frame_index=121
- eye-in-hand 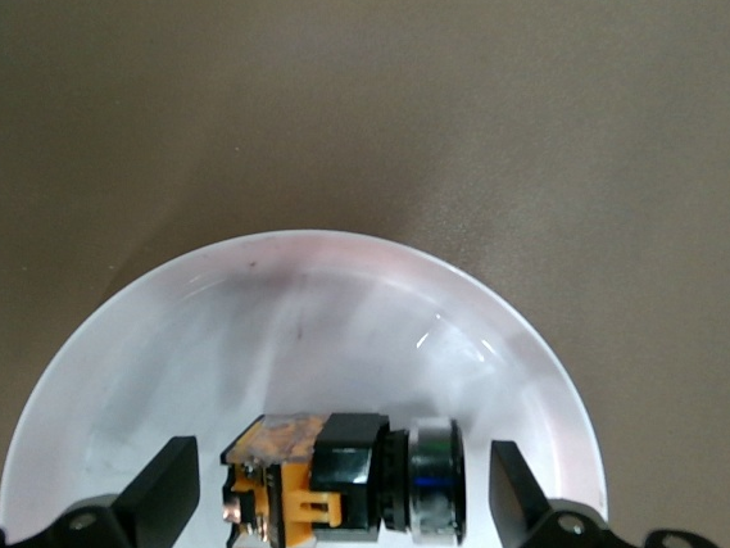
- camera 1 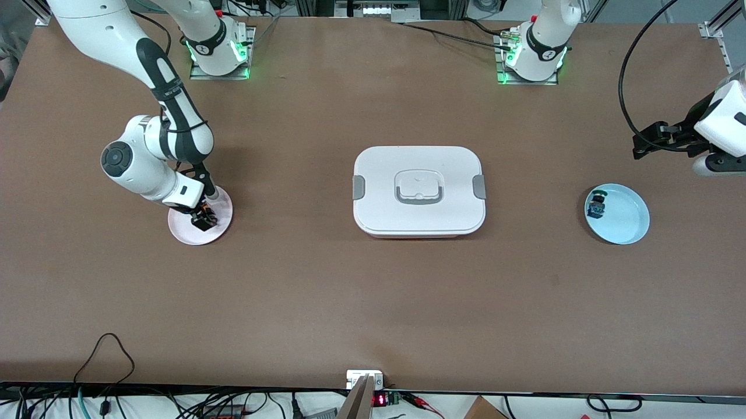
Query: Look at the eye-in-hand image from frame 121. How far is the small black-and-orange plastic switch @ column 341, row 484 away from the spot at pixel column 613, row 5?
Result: Approx. 17.4 cm.
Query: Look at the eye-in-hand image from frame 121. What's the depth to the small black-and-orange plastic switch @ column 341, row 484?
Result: Approx. 13.1 cm.
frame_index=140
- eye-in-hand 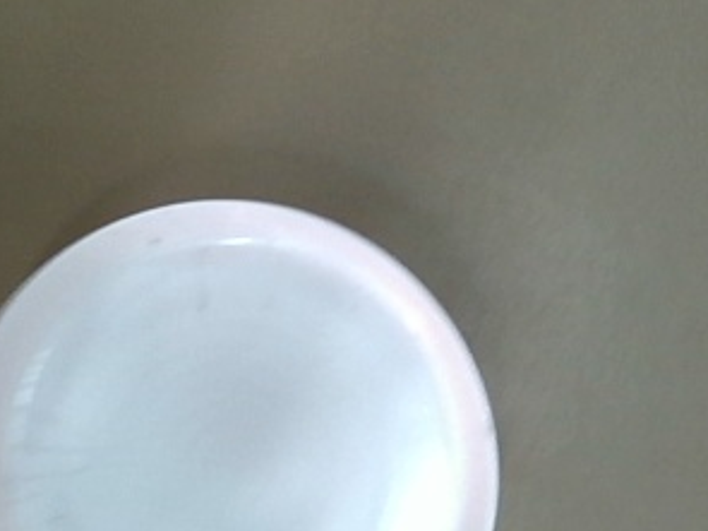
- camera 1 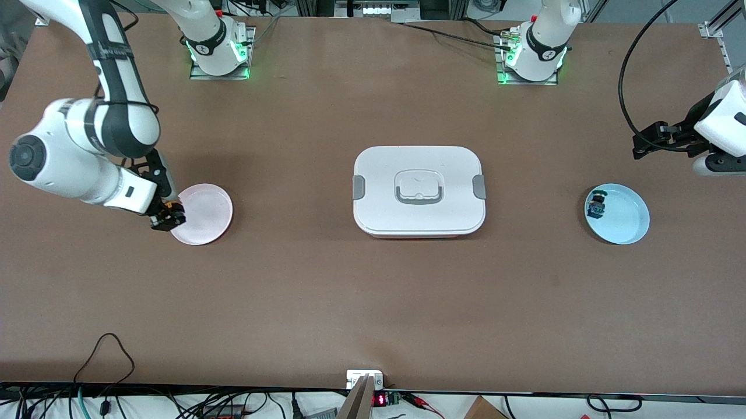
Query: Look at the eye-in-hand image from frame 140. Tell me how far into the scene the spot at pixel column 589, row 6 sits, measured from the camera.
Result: Approx. 33.3 cm.
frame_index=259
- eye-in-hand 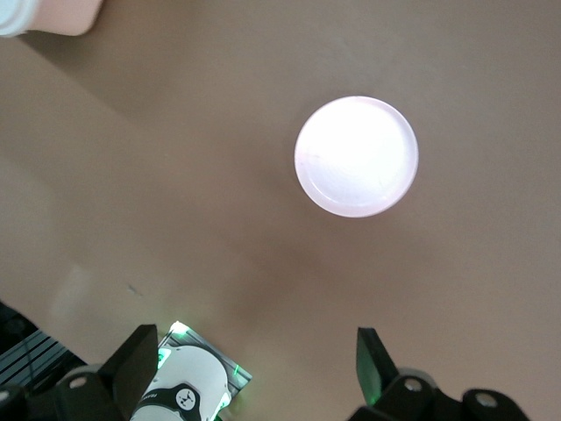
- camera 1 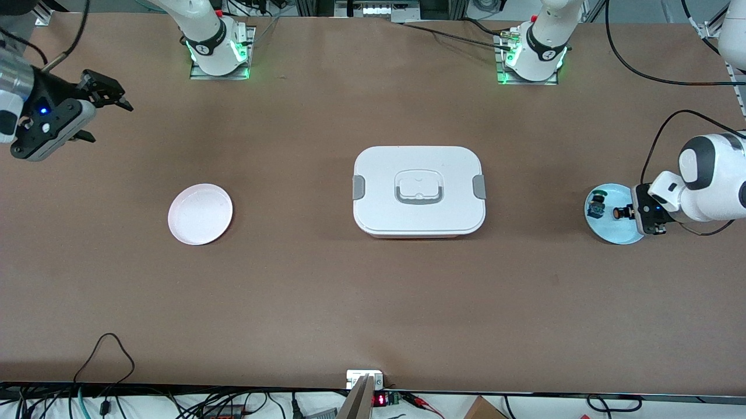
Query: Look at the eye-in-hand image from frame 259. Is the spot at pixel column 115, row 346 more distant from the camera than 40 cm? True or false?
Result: True.
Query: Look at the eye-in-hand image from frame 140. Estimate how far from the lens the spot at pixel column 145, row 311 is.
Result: Approx. 32.5 cm.
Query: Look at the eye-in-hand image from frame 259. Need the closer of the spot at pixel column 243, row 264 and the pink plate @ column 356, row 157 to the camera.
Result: The pink plate @ column 356, row 157.
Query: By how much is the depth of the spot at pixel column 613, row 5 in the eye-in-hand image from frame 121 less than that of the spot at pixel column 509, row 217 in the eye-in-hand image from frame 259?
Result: 35.5 cm.
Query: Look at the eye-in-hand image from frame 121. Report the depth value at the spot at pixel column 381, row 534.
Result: Approx. 16.8 cm.
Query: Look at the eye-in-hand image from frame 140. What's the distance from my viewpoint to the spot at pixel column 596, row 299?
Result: Approx. 32.6 cm.
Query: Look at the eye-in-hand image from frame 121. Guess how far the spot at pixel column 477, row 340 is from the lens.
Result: Approx. 15.9 cm.
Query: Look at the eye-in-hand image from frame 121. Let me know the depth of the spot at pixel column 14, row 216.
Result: Approx. 16.5 cm.
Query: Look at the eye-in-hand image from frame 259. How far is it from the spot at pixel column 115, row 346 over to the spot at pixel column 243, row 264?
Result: Approx. 38.4 cm.
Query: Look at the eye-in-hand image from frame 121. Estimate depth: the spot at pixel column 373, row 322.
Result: Approx. 16.3 cm.
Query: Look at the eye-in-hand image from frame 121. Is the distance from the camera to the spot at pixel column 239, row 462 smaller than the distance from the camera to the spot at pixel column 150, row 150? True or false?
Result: True.
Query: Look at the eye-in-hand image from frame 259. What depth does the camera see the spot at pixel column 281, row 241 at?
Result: Approx. 60.4 cm.
